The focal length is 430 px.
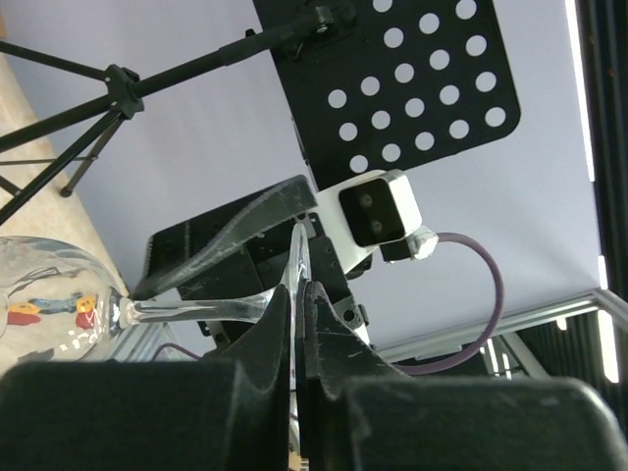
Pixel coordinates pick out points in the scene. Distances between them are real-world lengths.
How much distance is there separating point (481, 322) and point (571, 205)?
30.2 cm

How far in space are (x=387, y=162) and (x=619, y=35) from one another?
8.189ft

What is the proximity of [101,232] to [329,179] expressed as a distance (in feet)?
1.853

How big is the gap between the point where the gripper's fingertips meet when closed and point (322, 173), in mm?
425

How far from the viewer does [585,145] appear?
79.2 cm

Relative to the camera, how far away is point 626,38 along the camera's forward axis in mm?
2235

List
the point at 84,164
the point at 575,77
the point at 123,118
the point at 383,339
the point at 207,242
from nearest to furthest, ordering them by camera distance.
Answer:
the point at 207,242 → the point at 123,118 → the point at 84,164 → the point at 575,77 → the point at 383,339

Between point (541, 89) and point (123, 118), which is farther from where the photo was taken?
point (541, 89)

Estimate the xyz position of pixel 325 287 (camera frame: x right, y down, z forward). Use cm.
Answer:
(0.7, 3.3, 27.0)

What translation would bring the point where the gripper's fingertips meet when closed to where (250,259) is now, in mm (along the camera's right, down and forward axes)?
(-35, -5, 112)

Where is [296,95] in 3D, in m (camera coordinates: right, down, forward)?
(-0.022, -0.179, 0.543)

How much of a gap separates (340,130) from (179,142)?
0.396 m

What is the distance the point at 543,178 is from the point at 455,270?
243mm

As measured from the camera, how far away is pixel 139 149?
2.664 feet

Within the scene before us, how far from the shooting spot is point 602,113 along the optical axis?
2.512 meters

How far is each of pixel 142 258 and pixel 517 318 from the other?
2.677 ft

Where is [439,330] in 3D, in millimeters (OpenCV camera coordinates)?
(277, 210, 949)

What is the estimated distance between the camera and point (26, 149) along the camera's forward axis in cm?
68.2

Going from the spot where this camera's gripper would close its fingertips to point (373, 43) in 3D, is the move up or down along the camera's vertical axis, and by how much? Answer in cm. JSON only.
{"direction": "up", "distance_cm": 25.1}

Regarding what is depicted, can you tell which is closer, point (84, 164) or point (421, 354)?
point (84, 164)

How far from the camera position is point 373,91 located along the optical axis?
52.6cm

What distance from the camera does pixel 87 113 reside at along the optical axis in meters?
0.511

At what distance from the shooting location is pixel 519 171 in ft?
2.667

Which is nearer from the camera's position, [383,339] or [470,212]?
[470,212]

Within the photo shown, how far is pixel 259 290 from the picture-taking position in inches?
10.40

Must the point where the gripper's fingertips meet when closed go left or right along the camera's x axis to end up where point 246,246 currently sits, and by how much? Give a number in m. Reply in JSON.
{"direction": "left", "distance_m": 0.037}

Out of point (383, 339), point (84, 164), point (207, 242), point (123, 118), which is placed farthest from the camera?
point (383, 339)
